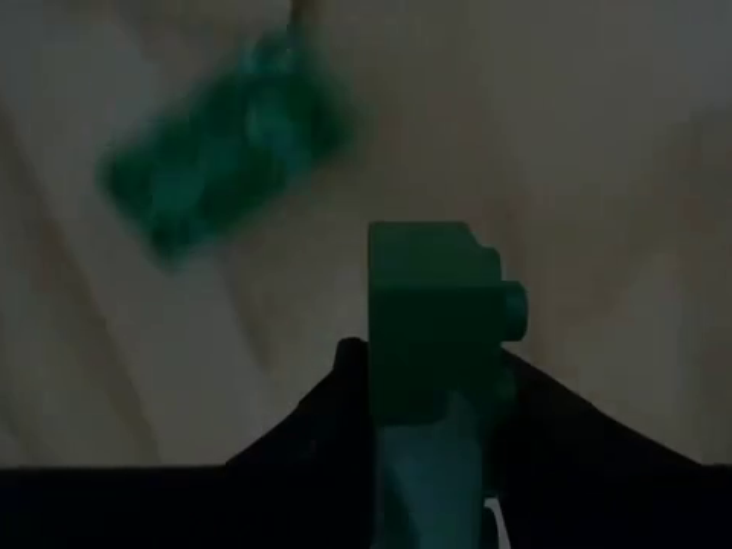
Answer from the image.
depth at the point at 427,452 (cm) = 8
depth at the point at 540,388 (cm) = 8
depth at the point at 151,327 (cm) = 17
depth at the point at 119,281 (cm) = 16
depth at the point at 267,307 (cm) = 16
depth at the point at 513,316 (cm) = 8
